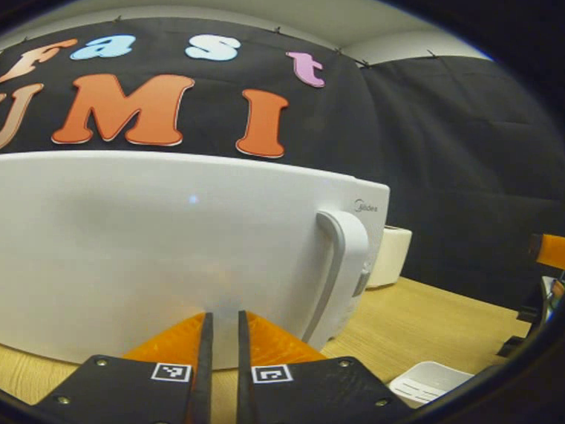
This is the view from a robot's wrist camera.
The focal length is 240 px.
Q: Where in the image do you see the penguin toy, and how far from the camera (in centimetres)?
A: There isn't a penguin toy in this view.
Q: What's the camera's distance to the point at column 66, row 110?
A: 38.9 centimetres
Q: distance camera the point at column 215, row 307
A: 13.4 centimetres
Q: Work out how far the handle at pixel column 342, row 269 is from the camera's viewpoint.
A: 13.9 centimetres
